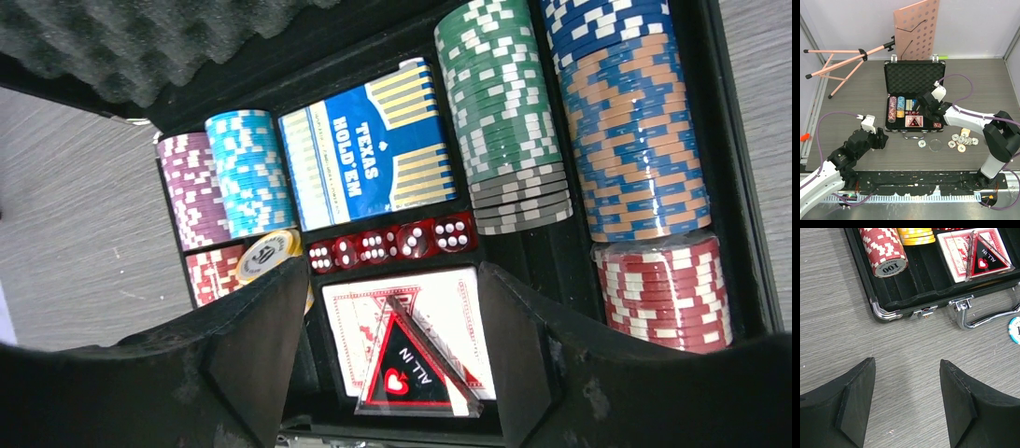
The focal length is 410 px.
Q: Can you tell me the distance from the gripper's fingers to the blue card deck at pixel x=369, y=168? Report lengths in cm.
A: 7.0
